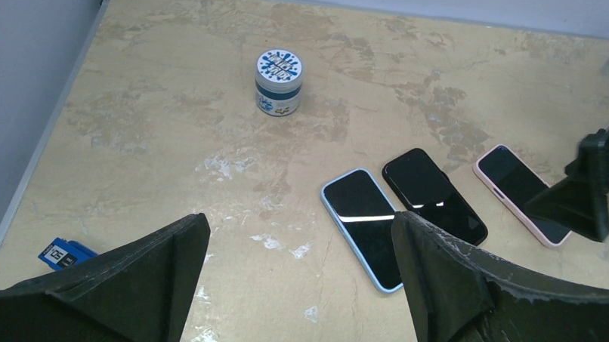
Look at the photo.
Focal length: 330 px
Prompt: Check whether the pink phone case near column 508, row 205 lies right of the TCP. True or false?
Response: True

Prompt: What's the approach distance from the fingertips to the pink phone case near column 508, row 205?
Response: 179 mm

